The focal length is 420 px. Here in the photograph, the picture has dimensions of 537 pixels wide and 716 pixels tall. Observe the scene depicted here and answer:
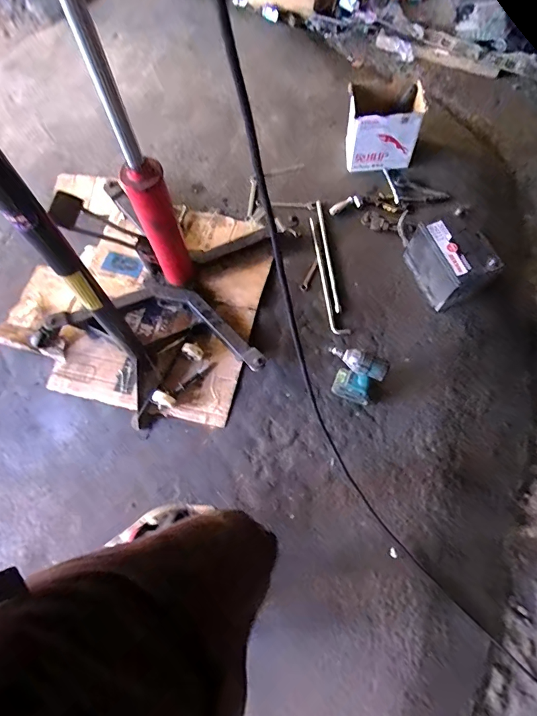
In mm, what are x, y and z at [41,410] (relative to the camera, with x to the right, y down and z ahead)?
(-805, 187, 1486)

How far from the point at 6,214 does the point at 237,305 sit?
3.191 ft

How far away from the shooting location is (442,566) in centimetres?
131.2

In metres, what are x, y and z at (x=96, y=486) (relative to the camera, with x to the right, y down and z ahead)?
(-0.571, 0.424, 1.385)

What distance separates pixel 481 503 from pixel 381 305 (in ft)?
2.464

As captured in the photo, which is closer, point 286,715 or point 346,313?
point 286,715

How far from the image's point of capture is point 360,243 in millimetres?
1670

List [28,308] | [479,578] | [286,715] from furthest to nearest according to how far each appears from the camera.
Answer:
1. [28,308]
2. [479,578]
3. [286,715]

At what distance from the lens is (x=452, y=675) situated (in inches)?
46.44

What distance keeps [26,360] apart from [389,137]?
63.37 inches

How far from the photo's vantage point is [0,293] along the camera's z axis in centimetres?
173.9

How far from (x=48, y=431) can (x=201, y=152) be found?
4.582 feet

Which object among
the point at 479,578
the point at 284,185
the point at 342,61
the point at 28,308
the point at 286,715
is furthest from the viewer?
the point at 342,61

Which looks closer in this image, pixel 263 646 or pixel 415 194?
pixel 263 646

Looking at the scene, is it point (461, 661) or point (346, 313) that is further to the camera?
point (346, 313)

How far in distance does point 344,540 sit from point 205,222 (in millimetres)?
1330

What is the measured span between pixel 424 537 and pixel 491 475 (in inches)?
11.89

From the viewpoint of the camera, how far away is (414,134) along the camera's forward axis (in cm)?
162.7

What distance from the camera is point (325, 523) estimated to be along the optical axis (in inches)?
51.48

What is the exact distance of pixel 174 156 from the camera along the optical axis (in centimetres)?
201.6

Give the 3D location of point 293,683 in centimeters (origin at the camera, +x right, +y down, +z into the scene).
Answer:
(6.9, 90.8, 116.8)

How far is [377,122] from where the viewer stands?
1.572m

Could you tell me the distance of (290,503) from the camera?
1327 millimetres
